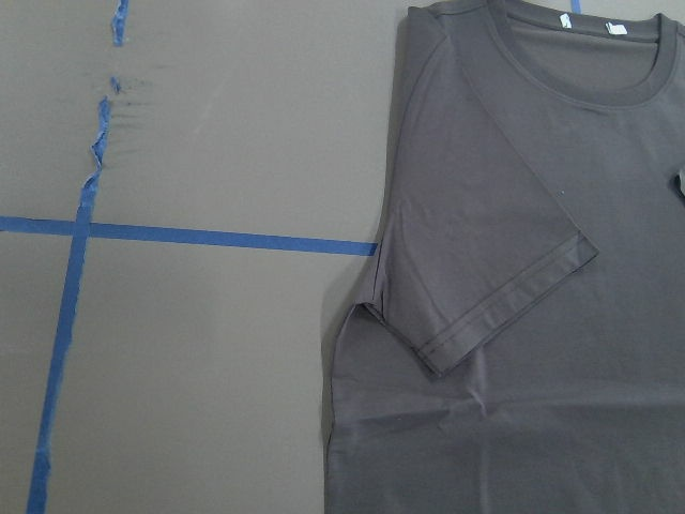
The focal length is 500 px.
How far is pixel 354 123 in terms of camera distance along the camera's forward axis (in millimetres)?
390

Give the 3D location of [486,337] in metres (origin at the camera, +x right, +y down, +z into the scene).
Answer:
(0.103, 0.056, 0.359)

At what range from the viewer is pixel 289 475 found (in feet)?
1.02

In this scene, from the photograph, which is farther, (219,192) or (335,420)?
(219,192)

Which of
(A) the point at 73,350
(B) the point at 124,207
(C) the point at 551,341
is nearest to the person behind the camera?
(A) the point at 73,350

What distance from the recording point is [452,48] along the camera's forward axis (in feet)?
1.41

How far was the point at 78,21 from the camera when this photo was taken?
36.8cm

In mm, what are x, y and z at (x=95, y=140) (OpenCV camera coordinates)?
(-172, -83, 347)

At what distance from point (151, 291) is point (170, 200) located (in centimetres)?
6.5

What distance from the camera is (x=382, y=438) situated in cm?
32.7

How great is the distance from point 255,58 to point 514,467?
355mm

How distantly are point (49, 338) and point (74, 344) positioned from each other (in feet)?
0.05

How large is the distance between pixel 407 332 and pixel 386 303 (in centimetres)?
2.5

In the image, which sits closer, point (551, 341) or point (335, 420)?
point (335, 420)

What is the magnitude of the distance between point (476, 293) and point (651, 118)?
0.25 metres

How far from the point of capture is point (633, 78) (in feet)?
1.51

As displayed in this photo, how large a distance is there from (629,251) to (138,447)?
0.39 meters

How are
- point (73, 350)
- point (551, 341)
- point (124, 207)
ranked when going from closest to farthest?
point (73, 350), point (124, 207), point (551, 341)

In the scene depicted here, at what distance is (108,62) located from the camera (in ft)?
1.20

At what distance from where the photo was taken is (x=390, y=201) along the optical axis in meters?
0.38

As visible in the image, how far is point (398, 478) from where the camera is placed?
0.32m

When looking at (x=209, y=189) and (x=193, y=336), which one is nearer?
(x=193, y=336)

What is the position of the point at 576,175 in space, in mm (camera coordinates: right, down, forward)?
(195, -71, 416)
